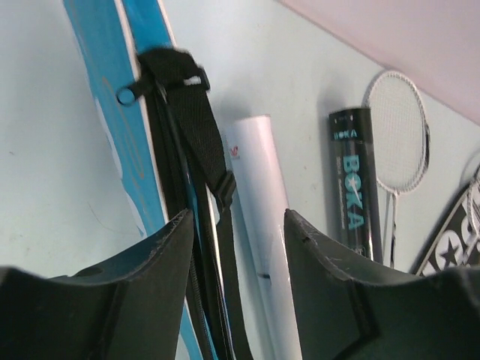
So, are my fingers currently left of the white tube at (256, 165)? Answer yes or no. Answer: Yes.
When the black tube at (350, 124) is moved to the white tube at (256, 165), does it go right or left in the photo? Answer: Left.
